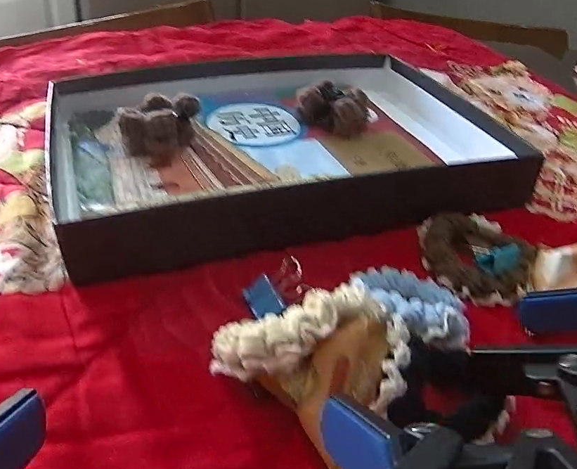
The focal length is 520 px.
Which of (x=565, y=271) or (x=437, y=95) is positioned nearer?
(x=565, y=271)

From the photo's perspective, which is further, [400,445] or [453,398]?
[453,398]

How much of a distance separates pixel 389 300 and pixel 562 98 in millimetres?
492

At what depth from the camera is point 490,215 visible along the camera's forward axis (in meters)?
0.341

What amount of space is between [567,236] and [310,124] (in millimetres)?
216

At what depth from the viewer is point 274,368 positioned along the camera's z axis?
0.613 ft

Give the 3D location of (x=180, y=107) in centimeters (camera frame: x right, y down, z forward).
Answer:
(-7.4, -9.1, 35.7)

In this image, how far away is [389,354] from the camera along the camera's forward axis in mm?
183

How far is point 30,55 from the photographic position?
1.796 feet

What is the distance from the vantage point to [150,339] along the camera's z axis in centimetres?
22.8

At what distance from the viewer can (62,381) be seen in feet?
0.651

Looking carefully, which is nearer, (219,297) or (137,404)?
(137,404)

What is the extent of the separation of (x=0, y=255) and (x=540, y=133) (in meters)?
0.482

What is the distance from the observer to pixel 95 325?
0.229 m

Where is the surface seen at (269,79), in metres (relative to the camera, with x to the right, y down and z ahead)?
(-0.014, -0.139, 0.456)

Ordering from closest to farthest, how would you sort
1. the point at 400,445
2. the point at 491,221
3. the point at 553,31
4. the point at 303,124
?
the point at 400,445, the point at 491,221, the point at 303,124, the point at 553,31

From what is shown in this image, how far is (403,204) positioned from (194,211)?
0.412 ft

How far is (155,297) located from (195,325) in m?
0.027

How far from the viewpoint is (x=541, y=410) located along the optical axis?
8.12 inches

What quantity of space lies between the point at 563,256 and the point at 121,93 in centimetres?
34.8

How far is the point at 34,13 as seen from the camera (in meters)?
1.497

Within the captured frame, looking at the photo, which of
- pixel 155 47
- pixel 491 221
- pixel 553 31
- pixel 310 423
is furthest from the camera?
pixel 553 31

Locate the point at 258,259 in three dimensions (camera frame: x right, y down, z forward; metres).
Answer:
(-0.016, 0.013, 0.280)
